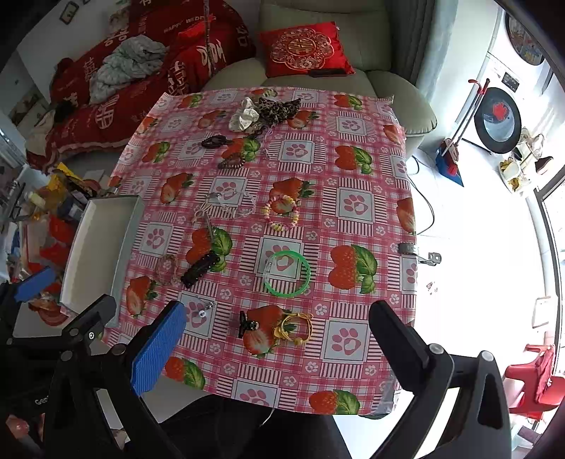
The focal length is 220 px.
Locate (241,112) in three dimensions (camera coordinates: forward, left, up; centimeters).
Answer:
(48.1, 9.1, 32.8)

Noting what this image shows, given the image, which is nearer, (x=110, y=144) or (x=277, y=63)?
(x=277, y=63)

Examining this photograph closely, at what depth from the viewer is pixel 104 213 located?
0.43 meters

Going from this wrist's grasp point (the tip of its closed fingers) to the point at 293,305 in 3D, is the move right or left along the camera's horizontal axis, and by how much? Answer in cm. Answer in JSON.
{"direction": "right", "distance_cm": 2.5}

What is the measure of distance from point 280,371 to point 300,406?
7.0 cm

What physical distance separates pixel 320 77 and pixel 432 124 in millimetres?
502

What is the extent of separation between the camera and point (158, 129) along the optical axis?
541 millimetres

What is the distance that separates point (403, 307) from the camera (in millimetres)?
312

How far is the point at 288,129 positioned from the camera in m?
0.48

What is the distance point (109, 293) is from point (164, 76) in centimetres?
123.1

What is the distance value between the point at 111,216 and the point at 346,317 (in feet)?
1.84

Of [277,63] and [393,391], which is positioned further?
[277,63]

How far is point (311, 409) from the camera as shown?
0.857 feet

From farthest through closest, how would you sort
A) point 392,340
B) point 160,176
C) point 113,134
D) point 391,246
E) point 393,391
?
point 113,134 → point 160,176 → point 391,246 → point 393,391 → point 392,340

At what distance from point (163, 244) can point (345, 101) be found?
0.61 meters

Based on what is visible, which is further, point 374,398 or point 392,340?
point 374,398

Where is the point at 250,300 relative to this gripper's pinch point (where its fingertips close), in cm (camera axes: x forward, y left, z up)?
(20.9, 4.4, -6.0)

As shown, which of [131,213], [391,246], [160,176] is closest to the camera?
[391,246]

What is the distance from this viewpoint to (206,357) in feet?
1.00

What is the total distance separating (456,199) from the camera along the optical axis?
98.9 cm

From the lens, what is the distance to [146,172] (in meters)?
0.47

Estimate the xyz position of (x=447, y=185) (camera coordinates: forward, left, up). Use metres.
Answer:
(1.026, -1.073, 0.347)

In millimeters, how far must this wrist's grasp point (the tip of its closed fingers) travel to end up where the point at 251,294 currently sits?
222

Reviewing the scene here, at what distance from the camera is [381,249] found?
1.158ft

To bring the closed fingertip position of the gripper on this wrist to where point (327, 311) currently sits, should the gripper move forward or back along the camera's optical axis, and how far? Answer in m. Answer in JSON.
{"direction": "forward", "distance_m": 0.193}

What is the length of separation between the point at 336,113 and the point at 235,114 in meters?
0.27

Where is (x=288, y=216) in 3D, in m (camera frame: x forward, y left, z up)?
(0.387, -0.021, 0.044)
